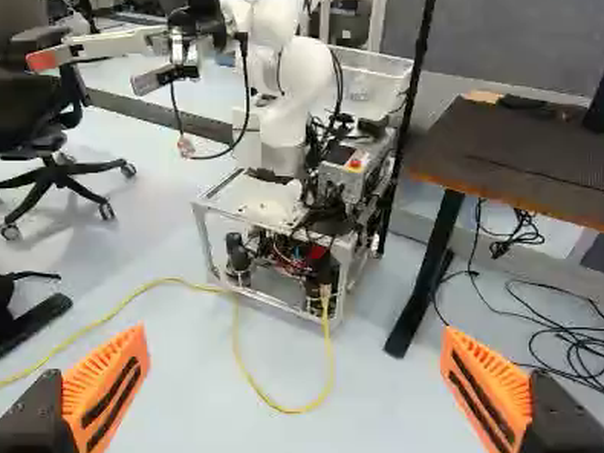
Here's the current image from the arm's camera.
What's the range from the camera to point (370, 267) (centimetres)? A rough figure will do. 143 cm or so.
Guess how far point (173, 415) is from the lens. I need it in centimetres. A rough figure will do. Roughly 96 cm from the viewpoint.
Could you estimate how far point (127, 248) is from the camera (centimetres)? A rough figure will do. It's about 152 cm away.
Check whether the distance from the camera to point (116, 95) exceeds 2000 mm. Yes
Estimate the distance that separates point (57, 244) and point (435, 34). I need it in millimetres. It comes to 1628 mm.
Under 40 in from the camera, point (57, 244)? No
